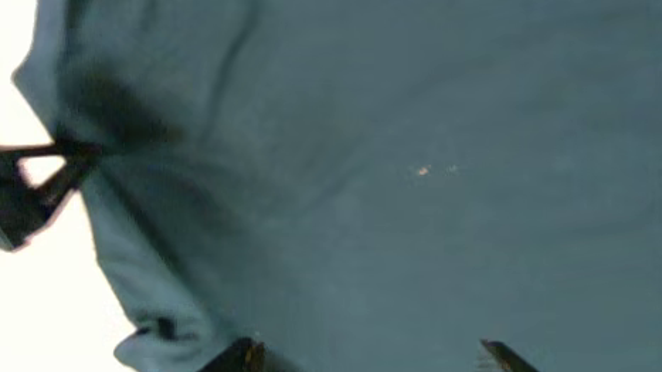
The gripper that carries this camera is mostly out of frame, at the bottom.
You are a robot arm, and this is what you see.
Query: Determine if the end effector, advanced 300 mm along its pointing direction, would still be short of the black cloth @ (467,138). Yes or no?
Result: no
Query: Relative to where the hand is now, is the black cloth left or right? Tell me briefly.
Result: Should be right.
